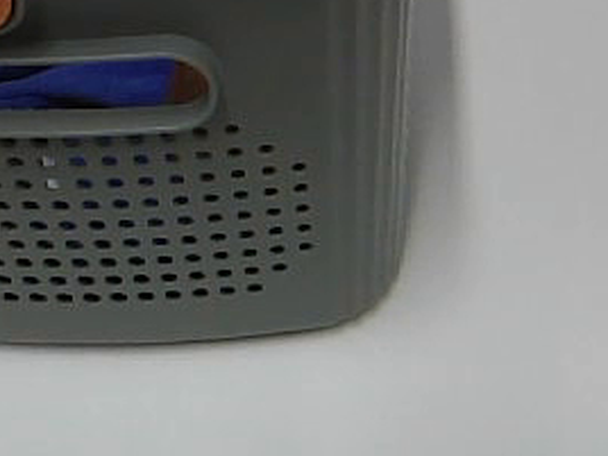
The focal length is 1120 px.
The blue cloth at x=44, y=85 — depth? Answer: 44.5 cm
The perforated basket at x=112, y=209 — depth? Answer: 38.8 cm
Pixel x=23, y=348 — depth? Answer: 46.5 cm
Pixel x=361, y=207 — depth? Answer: 40.6 cm
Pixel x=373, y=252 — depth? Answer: 43.5 cm
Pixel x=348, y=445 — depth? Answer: 42.0 cm
